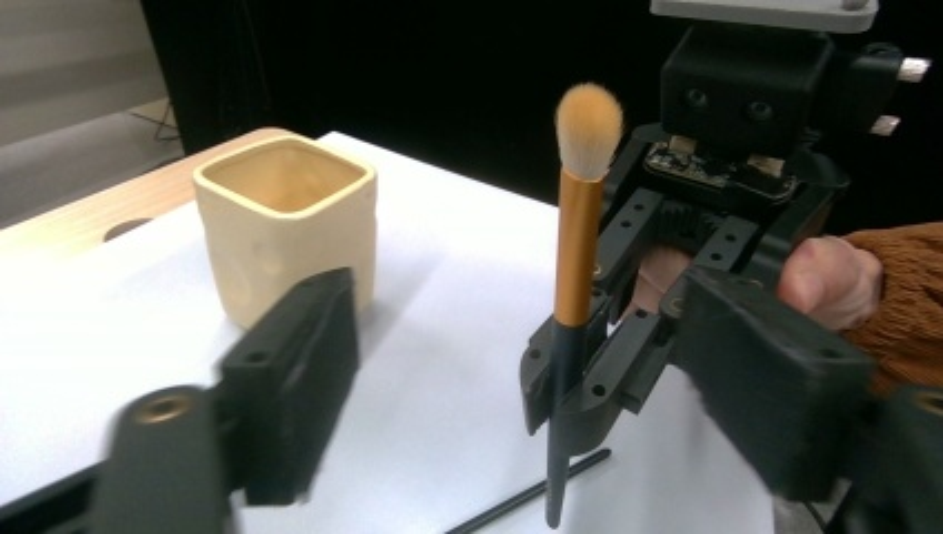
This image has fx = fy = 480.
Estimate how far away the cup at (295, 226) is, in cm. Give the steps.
True span ~ 9.6 cm
Endpoints: (206, 239), (373, 216)
Span in the image = sqrt((373 - 206)**2 + (239 - 216)**2) = 169 px
Depth = focal length * true span / span in the image = 480 * 9.6 / 169 = 27.3 cm
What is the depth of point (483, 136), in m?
1.019
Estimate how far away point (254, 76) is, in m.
1.298
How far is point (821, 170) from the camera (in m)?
0.166
